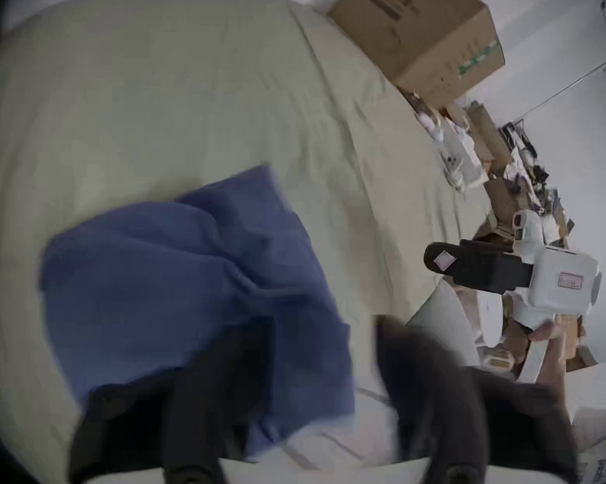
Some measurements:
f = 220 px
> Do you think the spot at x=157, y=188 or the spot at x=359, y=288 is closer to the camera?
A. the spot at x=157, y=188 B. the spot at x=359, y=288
A.
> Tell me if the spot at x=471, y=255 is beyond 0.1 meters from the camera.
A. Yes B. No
A.
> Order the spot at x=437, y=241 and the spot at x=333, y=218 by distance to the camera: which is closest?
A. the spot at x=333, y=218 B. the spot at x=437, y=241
A.
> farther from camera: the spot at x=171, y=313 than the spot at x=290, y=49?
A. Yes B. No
B.
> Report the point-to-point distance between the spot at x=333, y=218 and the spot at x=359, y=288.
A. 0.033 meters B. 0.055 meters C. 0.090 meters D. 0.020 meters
C.
